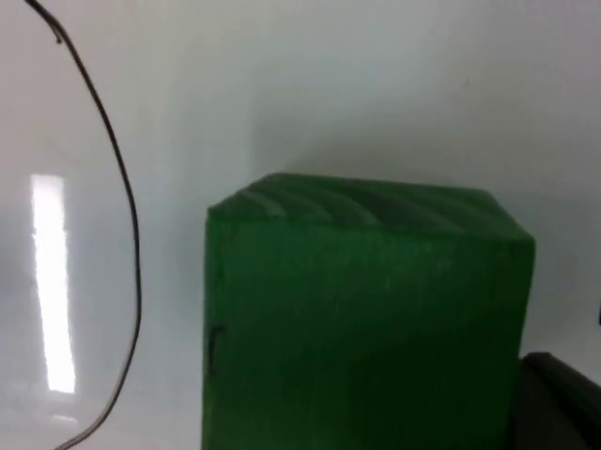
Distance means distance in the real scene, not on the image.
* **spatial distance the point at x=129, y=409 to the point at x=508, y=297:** 11.5 cm
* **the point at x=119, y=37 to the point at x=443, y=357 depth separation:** 4.8 cm
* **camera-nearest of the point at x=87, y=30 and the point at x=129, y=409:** the point at x=87, y=30
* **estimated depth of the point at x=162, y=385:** 15.6 cm
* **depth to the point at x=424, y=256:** 8.6 cm
